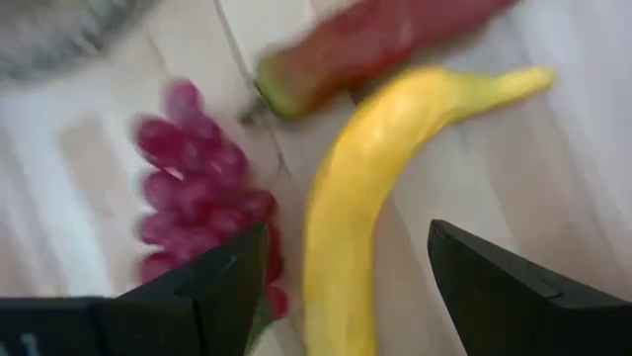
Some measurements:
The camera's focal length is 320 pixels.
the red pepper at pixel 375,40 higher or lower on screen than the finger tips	higher
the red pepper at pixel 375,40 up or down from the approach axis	up
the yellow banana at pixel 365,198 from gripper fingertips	2.8 cm
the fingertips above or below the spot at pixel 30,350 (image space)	above
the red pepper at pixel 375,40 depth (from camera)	12.8 cm
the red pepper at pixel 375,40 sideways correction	right 1.1 cm
